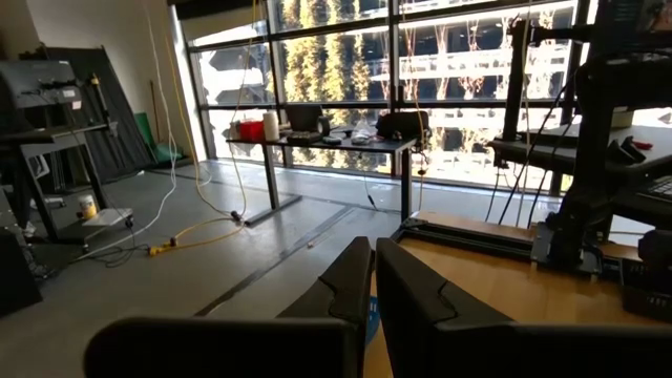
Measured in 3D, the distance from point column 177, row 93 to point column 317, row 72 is 2.10 m.
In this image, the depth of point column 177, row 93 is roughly 4.50 m.
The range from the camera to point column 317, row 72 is 3.63 m.
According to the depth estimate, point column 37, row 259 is 2.46 m from the camera.
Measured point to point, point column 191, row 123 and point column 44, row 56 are 1.88 m apart.
